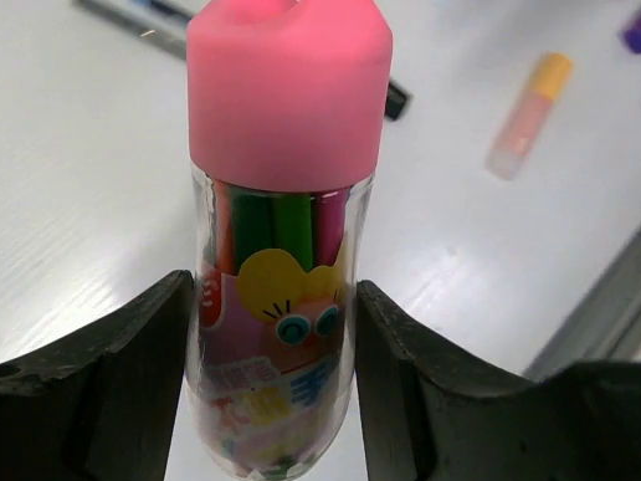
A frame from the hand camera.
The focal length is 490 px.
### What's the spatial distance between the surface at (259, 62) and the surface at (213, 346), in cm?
7.1

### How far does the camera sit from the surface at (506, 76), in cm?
39.9

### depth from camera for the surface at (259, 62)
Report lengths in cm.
8.1

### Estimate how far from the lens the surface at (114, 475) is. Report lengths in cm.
8.5

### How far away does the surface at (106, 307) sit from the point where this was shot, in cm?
29.0

